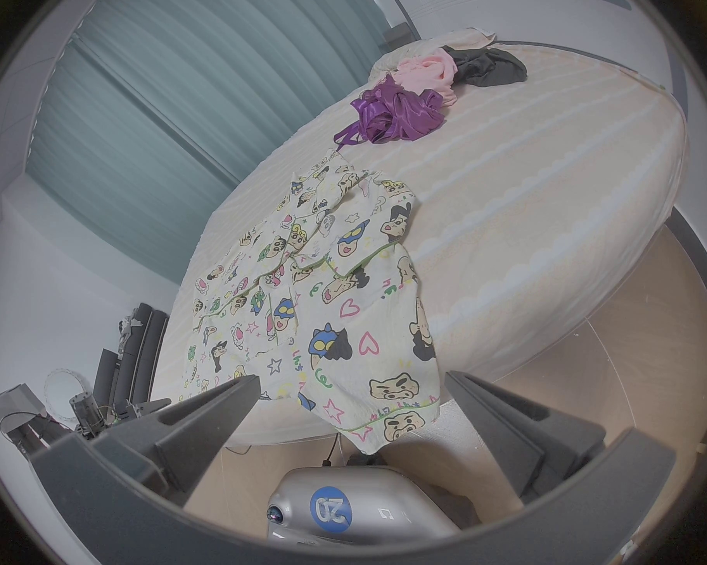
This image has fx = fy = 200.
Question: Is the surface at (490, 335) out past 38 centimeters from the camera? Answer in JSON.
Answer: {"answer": false}

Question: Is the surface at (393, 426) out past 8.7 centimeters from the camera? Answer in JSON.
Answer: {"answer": true}

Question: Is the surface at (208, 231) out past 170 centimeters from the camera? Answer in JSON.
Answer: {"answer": false}

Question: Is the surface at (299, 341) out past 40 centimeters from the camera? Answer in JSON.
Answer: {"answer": false}

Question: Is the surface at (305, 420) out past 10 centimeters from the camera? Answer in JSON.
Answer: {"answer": true}

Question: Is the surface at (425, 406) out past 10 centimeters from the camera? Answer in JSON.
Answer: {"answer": true}

